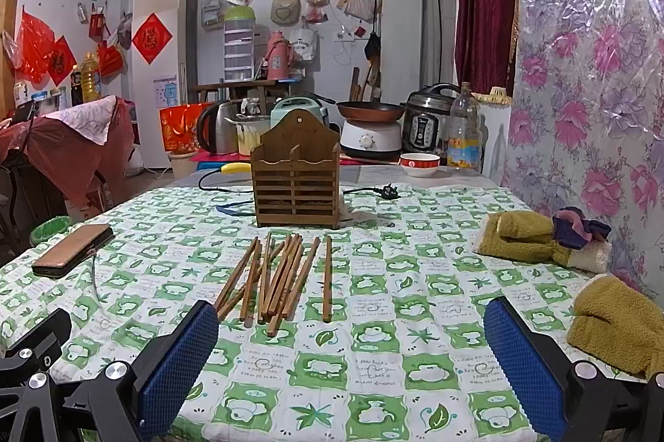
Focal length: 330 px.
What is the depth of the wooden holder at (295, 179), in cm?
55.1
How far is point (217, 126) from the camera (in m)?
1.212
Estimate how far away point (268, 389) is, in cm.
21.7
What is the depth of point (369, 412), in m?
0.199
